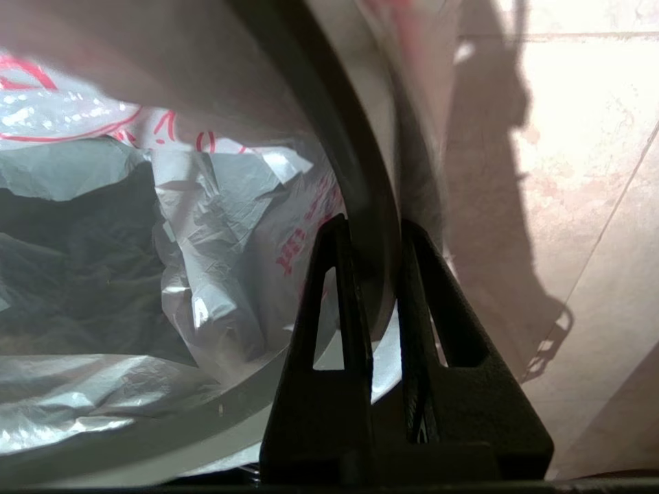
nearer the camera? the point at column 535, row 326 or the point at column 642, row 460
The point at column 535, row 326.
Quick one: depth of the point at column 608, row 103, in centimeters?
38.4cm.
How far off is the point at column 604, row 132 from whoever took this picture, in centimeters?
40.5cm.
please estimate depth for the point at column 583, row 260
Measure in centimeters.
52.3cm.
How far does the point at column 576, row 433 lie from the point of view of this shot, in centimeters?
82.4cm.
